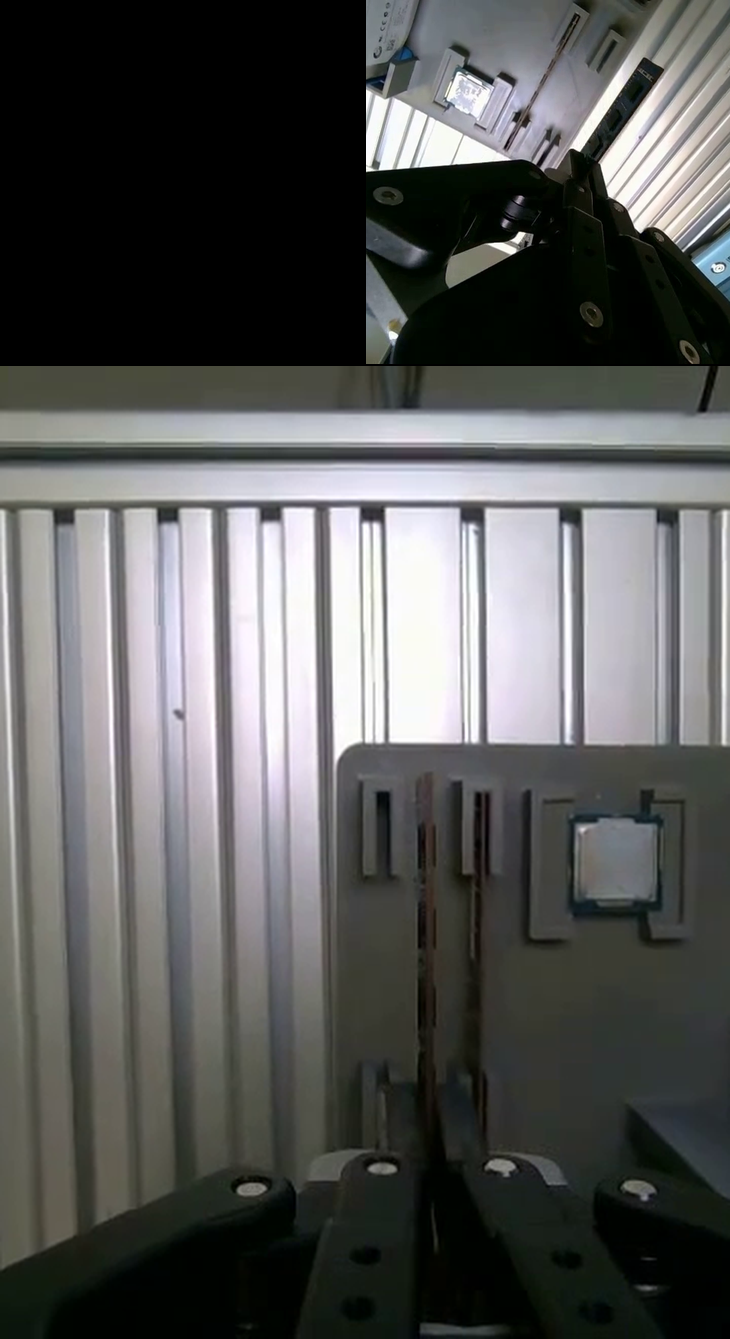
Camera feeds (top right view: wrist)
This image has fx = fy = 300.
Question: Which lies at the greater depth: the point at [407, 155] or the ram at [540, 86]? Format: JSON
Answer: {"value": "point at [407, 155]"}

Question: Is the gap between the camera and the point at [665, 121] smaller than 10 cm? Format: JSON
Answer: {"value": false}

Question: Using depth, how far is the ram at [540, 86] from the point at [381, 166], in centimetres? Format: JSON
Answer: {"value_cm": 20.5}

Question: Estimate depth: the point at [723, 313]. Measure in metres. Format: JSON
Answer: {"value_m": 0.083}

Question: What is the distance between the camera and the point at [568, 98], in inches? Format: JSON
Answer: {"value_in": 11.3}

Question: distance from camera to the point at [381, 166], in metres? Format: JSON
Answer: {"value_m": 0.348}

